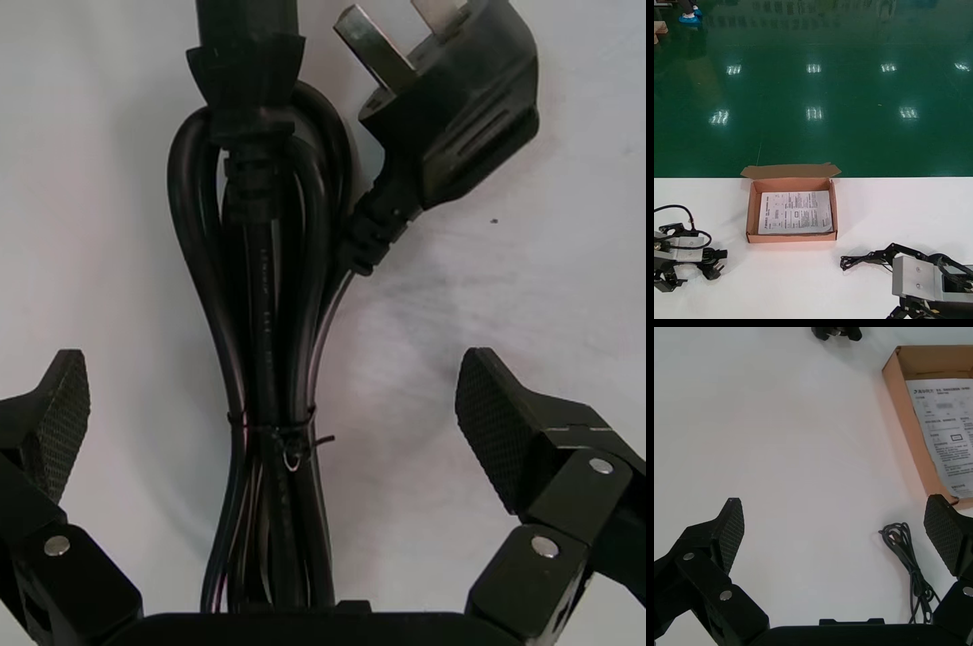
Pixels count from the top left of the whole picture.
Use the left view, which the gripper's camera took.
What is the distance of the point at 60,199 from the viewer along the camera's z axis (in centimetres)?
17.8

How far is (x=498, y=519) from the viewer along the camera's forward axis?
0.592ft

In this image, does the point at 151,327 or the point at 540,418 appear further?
the point at 151,327

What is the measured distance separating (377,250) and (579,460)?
6.0cm

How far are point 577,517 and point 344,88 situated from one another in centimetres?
11.0

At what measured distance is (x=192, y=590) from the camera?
216 mm

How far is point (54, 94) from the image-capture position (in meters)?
0.168

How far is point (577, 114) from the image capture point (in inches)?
5.74

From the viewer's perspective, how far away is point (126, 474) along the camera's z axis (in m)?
0.206

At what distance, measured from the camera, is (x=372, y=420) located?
17.9 centimetres

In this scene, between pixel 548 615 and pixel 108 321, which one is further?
pixel 108 321

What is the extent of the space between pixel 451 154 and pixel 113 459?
15.5 cm

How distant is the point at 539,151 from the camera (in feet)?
0.491

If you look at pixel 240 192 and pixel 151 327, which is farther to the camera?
pixel 151 327

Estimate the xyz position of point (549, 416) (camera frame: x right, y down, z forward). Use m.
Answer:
(0.046, 0.019, 0.129)

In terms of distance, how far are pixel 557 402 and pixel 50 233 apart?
15.5 centimetres

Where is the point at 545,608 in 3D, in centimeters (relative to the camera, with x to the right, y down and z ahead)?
(2.8, 3.6, 7.8)
